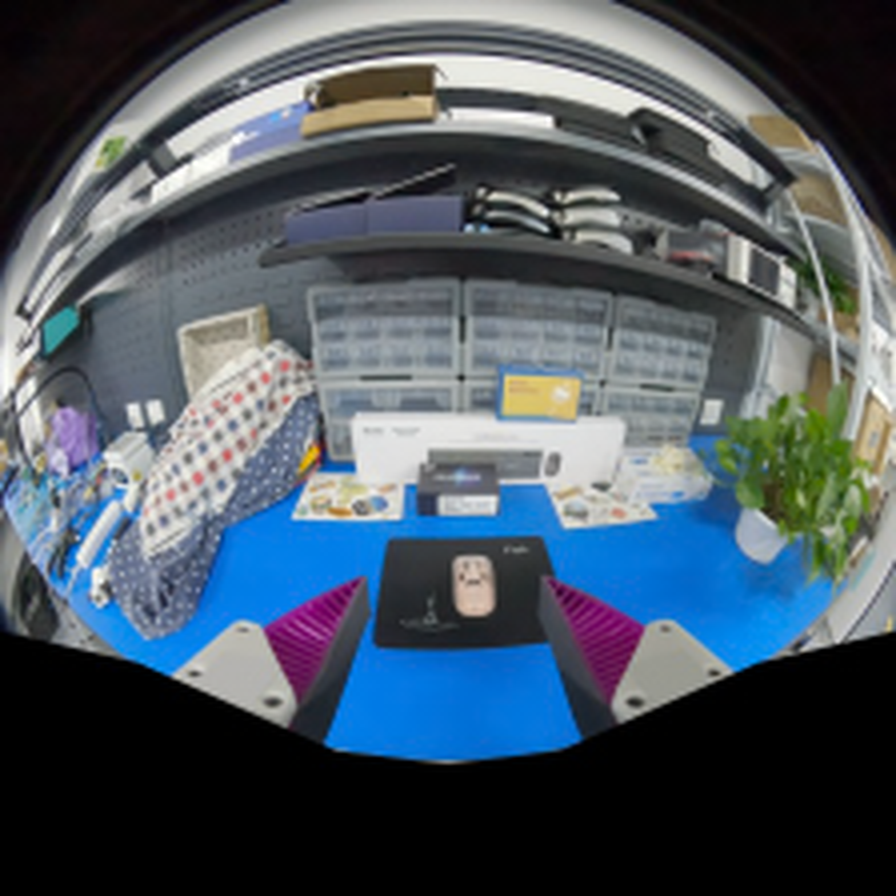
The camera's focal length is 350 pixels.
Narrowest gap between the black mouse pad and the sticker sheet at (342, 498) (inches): 3
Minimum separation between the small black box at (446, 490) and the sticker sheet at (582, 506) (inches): 5
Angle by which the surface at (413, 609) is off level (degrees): 0
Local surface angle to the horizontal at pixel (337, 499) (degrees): 2
